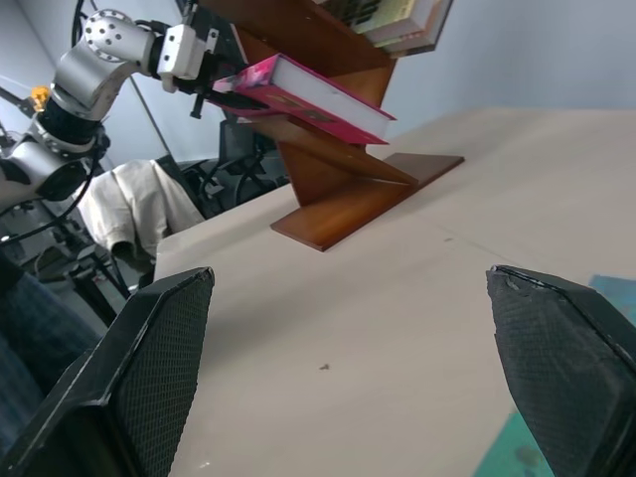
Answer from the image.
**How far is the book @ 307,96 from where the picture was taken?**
40.4 cm

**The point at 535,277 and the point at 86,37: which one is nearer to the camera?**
the point at 535,277

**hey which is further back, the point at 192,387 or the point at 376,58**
the point at 376,58

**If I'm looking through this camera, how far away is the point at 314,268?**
49.1 cm

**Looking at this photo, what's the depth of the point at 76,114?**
45.4 cm

